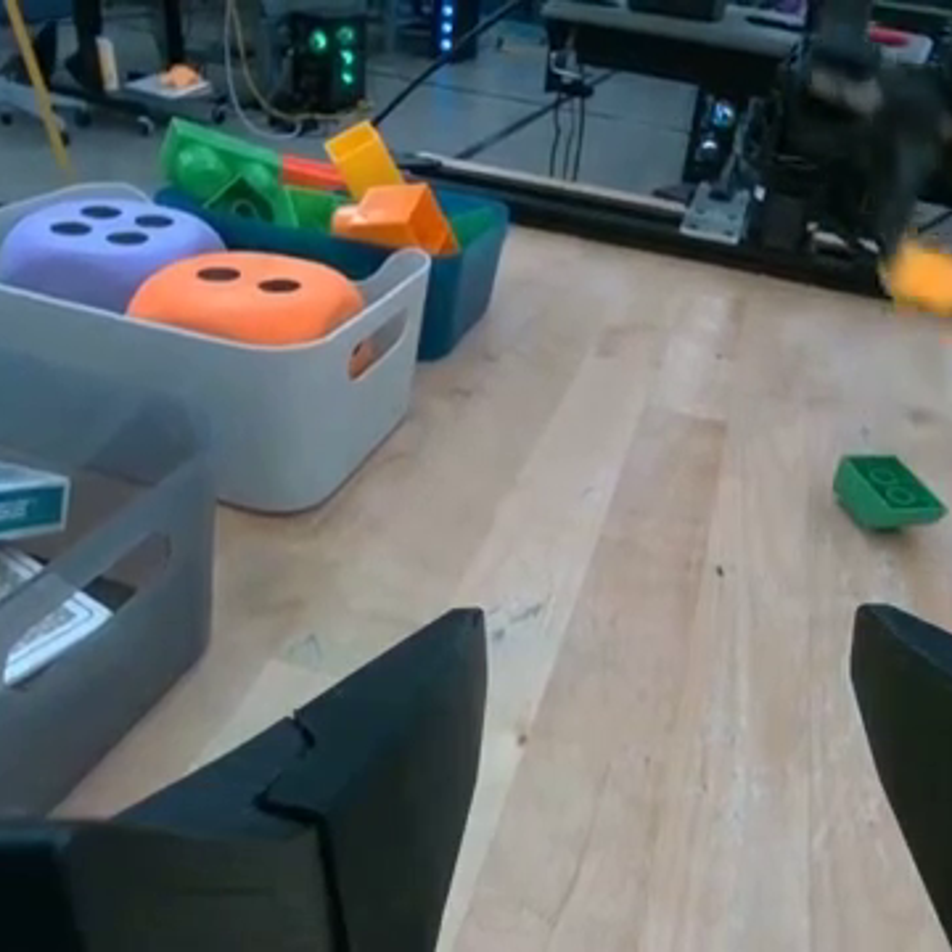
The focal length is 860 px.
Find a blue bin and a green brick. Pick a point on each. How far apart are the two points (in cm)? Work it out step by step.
Blue bin: at (464, 273), depth ≈ 49.8 cm
Green brick: at (887, 501), depth ≈ 41.3 cm
Offset in the image plane ≈ 25.2 cm
Depth offset = 49.8 - 41.3 = 8.5 cm
Straight-line distance = sqrt(offset in the image plane^2 + depth offset^2) = sqrt(25.2^2 + 8.5^2) = 26.6 cm
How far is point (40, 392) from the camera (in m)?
0.303
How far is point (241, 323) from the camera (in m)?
0.337
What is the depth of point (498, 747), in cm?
29.0
